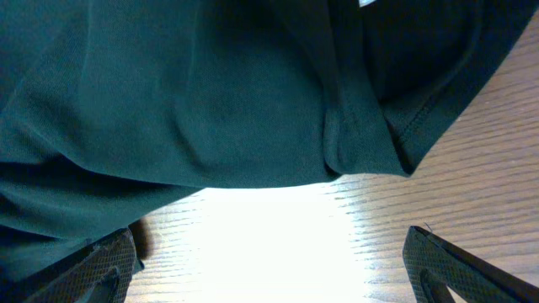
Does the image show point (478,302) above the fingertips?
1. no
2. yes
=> 1.
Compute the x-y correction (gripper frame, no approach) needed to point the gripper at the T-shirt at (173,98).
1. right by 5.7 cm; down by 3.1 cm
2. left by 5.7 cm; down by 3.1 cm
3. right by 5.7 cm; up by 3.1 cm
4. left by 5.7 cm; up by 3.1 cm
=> 4.
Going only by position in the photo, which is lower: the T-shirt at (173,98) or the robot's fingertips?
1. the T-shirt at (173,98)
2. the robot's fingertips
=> 2.
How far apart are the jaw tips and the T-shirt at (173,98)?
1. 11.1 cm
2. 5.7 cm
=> 1.
